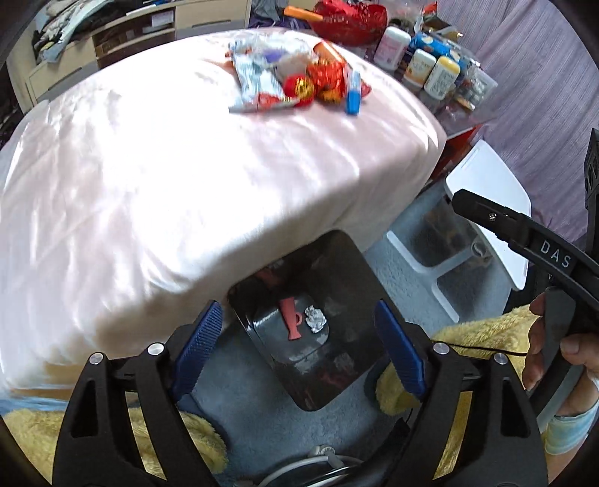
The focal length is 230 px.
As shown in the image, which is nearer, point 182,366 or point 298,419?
point 182,366

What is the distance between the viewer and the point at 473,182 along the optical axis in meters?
0.460

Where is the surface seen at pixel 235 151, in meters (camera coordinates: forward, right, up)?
(0.173, -0.053, 0.073)

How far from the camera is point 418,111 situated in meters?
0.264

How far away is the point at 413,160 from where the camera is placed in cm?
23.4

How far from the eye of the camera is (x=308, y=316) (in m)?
0.446

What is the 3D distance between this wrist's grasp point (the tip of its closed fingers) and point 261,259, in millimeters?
68

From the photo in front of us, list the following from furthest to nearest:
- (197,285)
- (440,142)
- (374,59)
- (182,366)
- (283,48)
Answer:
(374,59) → (440,142) → (283,48) → (197,285) → (182,366)

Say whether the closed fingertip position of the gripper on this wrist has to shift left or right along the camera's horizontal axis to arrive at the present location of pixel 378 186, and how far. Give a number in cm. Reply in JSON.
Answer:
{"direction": "right", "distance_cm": 8.2}

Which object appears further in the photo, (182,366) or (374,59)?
(374,59)

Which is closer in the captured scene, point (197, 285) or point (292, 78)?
point (197, 285)

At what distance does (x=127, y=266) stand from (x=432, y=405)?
0.544 ft

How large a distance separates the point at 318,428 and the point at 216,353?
0.937 feet

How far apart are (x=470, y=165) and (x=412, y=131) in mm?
439

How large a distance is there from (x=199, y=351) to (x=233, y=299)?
191mm

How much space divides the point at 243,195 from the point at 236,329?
386 millimetres

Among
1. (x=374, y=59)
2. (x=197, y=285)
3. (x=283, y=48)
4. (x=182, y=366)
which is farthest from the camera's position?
(x=374, y=59)

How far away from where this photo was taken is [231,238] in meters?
0.141

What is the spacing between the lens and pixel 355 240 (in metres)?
0.399

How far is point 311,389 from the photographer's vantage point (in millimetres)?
239

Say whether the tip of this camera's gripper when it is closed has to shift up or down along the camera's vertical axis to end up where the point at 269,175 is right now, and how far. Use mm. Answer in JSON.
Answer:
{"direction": "up", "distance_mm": 84}

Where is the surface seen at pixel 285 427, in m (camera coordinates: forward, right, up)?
(0.379, -0.033, -0.406)

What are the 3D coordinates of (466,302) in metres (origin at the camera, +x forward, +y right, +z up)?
(0.590, 0.541, -0.200)

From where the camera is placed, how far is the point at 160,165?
154 millimetres

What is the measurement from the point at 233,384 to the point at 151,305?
391mm

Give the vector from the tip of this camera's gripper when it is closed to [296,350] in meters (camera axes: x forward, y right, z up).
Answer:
(0.305, -0.008, -0.188)

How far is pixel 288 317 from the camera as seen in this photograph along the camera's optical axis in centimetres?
44.0
